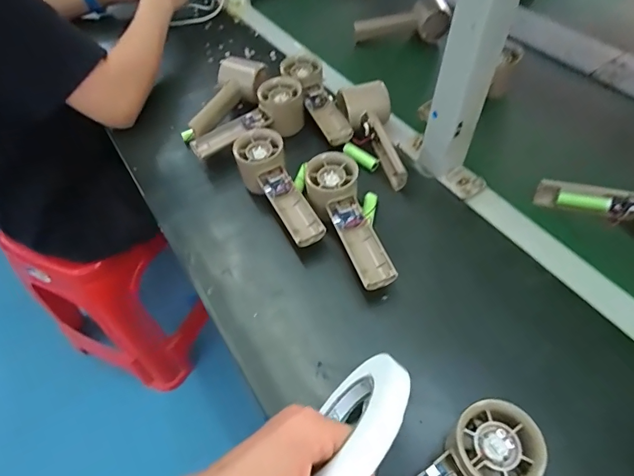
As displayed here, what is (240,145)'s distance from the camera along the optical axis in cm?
47.9

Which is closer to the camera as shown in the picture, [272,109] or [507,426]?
[507,426]

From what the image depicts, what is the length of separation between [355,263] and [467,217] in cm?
14.1

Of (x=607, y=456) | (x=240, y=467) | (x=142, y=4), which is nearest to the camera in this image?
(x=240, y=467)

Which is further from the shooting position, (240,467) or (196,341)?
(196,341)

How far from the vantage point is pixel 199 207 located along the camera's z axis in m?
0.515

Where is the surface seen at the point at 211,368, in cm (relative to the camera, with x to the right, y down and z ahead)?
(-28.8, 35.4, 112.6)

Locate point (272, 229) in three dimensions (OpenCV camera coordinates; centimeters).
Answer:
(-5.0, -0.9, 47.2)

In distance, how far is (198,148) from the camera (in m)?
0.523

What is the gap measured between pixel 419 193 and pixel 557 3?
63.6 centimetres

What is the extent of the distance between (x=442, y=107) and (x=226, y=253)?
11.00 inches

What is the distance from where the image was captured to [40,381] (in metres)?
2.215

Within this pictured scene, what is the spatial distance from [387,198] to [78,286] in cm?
68.4

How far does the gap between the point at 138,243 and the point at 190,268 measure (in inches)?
15.88

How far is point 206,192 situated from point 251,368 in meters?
0.244

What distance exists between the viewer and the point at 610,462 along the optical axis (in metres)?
0.321

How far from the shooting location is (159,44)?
2.074 ft

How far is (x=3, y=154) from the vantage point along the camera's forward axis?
0.615 metres

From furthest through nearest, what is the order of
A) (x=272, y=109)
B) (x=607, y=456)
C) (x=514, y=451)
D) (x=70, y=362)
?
(x=70, y=362) > (x=272, y=109) > (x=607, y=456) > (x=514, y=451)

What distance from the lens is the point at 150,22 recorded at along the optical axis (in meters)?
0.611

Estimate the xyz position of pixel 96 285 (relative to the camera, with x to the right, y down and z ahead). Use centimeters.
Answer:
(-45.3, 9.8, 85.2)

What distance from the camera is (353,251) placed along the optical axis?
420 millimetres
